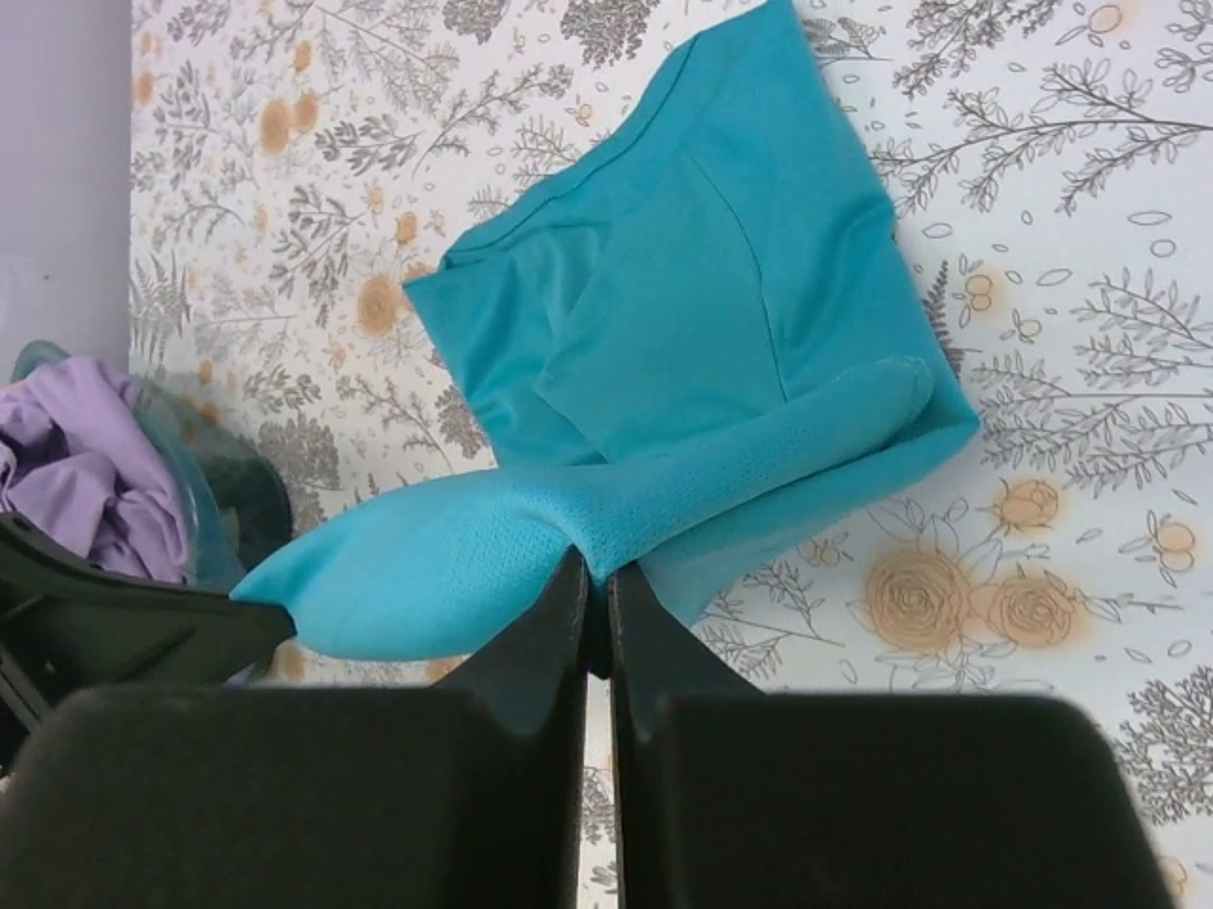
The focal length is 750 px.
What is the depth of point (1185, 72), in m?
0.239
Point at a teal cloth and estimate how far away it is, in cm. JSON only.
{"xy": [685, 339], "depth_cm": 34.1}
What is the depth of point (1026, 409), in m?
0.271
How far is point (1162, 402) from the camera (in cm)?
24.7
